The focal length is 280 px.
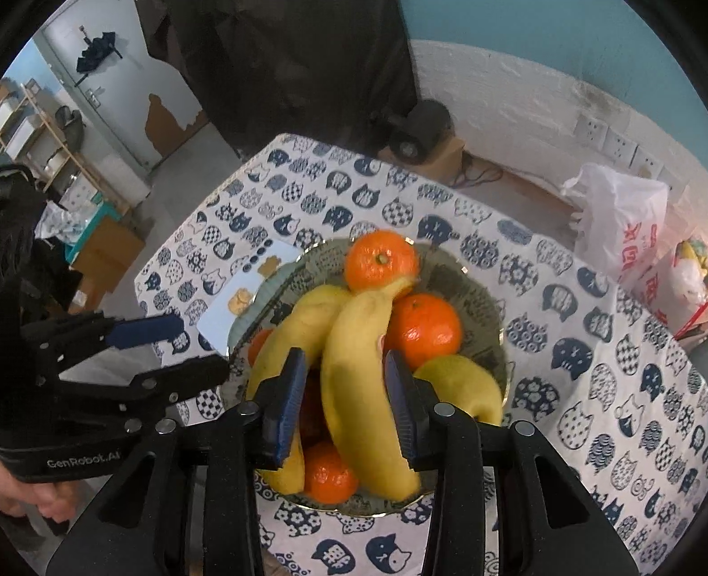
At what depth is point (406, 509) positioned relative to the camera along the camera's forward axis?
0.167m

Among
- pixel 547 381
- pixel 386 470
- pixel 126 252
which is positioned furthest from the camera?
pixel 126 252

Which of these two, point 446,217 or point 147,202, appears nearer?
point 446,217

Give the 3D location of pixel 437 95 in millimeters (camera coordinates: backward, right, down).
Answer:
(-680, 267, -595)

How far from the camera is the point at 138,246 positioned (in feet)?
3.704

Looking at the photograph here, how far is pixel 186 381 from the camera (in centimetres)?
10.8

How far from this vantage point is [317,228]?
0.350 meters

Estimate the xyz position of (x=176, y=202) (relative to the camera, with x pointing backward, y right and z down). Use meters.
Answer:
(-1.282, -1.004, -0.490)

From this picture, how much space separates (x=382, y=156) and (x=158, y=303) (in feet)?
2.334

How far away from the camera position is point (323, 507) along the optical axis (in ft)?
0.488

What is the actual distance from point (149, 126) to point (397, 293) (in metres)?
2.504

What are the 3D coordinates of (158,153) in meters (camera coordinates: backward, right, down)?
(-1.702, -1.649, -1.150)

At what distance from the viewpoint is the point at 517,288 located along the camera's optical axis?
0.231m

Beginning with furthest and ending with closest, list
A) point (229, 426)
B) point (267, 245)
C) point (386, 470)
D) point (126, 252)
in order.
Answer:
point (126, 252) → point (267, 245) → point (386, 470) → point (229, 426)

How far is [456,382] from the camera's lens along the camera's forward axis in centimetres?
13.8

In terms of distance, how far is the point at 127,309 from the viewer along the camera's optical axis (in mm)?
990

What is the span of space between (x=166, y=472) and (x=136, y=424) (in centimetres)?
3.8

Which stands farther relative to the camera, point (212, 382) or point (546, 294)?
point (546, 294)

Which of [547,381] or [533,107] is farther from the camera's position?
[533,107]

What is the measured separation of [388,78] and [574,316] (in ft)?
2.468

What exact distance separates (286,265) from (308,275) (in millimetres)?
29

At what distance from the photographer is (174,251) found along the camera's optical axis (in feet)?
1.288

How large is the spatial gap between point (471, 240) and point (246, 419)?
0.856 ft
